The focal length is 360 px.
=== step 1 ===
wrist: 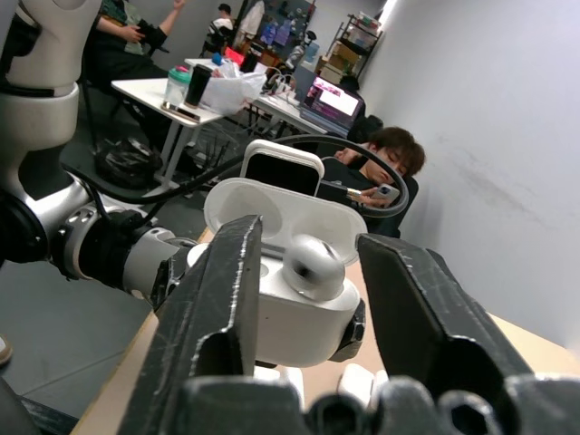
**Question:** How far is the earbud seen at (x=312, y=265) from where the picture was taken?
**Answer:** 130 mm

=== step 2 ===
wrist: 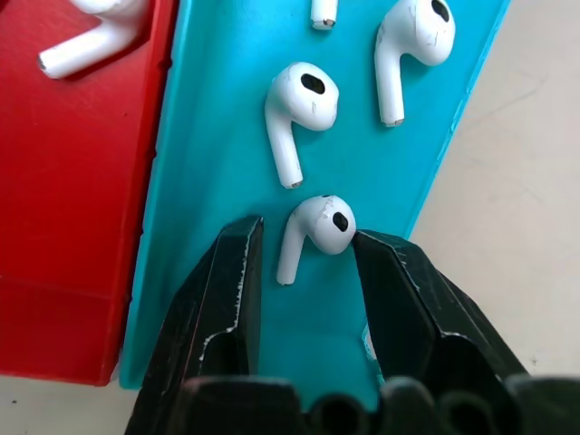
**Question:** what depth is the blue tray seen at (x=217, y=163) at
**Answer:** 96 mm

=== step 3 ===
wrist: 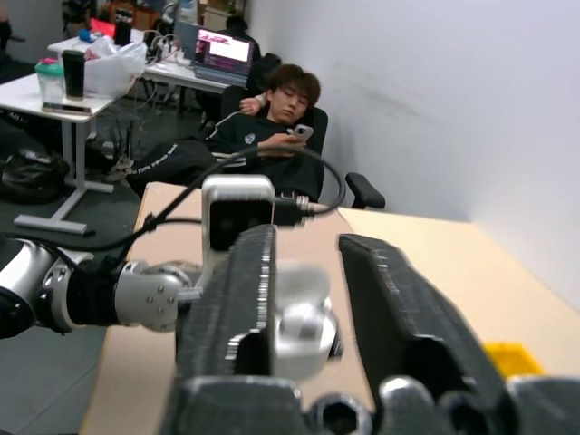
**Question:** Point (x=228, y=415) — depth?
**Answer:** 44 mm

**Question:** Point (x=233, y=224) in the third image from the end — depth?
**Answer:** 88 mm

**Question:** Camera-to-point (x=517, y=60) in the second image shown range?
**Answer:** 107 mm

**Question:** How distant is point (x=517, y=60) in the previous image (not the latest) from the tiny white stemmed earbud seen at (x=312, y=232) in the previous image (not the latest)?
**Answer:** 82 mm

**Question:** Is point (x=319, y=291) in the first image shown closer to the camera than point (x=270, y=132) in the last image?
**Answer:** Yep

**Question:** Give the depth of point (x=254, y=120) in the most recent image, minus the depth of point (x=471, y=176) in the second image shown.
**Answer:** 1337 mm

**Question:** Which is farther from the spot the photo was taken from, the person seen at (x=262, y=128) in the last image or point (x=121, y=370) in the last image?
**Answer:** The person seen at (x=262, y=128) in the last image

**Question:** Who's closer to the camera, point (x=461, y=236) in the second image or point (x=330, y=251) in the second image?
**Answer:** Point (x=330, y=251) in the second image

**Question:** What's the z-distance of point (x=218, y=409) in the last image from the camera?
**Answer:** 44 mm

